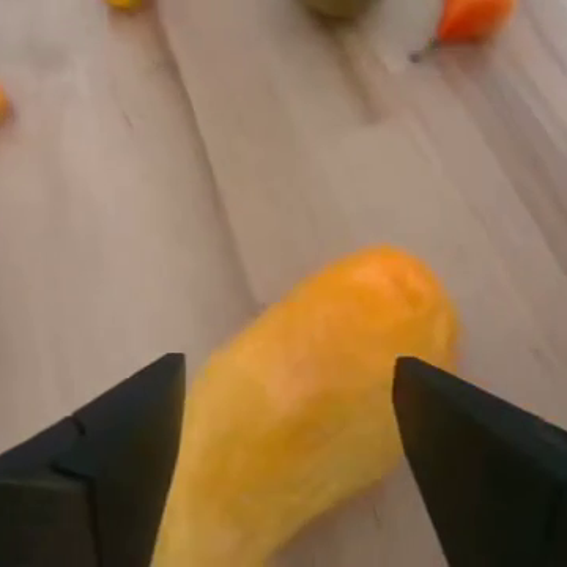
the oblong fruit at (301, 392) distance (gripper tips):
1.0 inches
